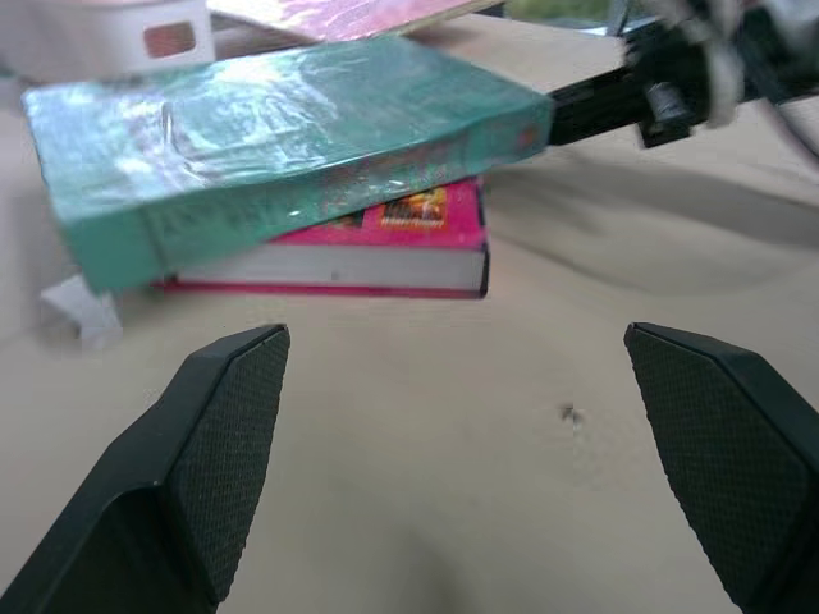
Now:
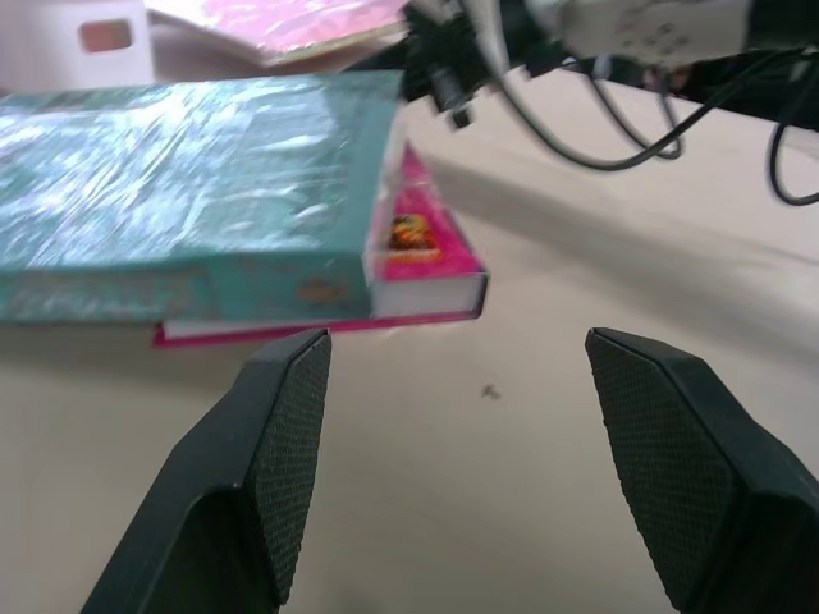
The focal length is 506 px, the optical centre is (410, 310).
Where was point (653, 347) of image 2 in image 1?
on the gripper
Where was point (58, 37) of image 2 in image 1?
[123, 43]
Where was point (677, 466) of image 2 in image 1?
on the gripper
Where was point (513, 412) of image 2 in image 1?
[599, 443]
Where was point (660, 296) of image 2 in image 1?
[780, 300]
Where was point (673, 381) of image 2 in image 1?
on the gripper
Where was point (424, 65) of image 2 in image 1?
moved
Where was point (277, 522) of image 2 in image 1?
on the gripper
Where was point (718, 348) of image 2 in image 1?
out of view
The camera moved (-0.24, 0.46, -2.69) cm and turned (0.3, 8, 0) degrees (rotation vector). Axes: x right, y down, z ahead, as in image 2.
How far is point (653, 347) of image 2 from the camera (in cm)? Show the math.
Match in image 1: it moves with the camera, so can't triangulate
Estimated depth ≈ 8.4 cm
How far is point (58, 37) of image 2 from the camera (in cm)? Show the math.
Match in image 1: (123, 43)
Lens distortion: too large to triangulate
Estimated depth ≈ 33.2 cm
